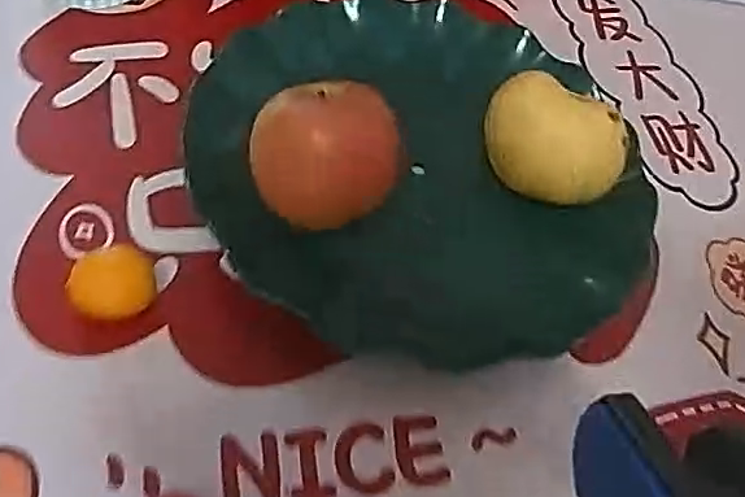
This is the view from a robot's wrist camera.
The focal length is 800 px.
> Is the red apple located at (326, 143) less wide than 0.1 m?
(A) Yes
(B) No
(A) Yes
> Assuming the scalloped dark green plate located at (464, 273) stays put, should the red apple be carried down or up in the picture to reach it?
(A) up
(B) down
(B) down
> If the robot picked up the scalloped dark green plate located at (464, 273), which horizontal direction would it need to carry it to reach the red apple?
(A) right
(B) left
(B) left
